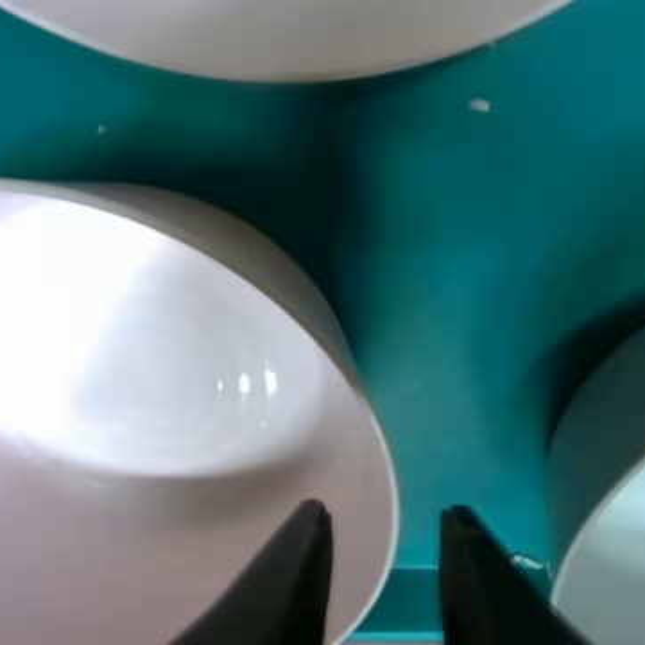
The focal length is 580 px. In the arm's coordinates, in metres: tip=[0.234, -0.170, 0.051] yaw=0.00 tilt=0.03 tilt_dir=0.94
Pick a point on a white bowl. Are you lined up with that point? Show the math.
White bowl: at (92, 405)
Spot straight below the gripper: (380, 424)
Gap right in the image: about -0.069 m
Gap up in the image: about -0.006 m, ignoring height (the point only appears above the landing spot because of the viewpoint)
Image right, in the arm's axes = (cos(yaw), sin(yaw)) = (cos(0.00), sin(0.00)) = (1.000, 0.000)
Image up, in the arm's axes = (-sin(yaw), cos(yaw)) = (0.000, 1.000)
Move = gap right * image right + gap up * image up = -0.069 * (1.000, 0.000) + (-0.006) * (0.000, 1.000) = (-0.069, -0.006) m
Goal = tip + move = (0.234, -0.170) + (-0.069, -0.006) = (0.165, -0.176) m
Length of the move = sqrt((-0.069)^2 + (-0.006)^2) = 0.069 m
Lined up (within 0.02 m)? 0.069 >= 0.02, so no
